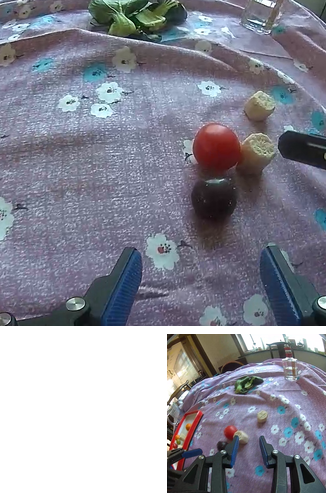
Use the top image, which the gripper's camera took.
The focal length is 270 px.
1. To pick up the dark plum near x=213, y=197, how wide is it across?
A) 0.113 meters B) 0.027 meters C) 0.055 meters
B
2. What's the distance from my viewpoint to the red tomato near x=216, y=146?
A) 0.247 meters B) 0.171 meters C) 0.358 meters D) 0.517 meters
B
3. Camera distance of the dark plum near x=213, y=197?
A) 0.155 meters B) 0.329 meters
A
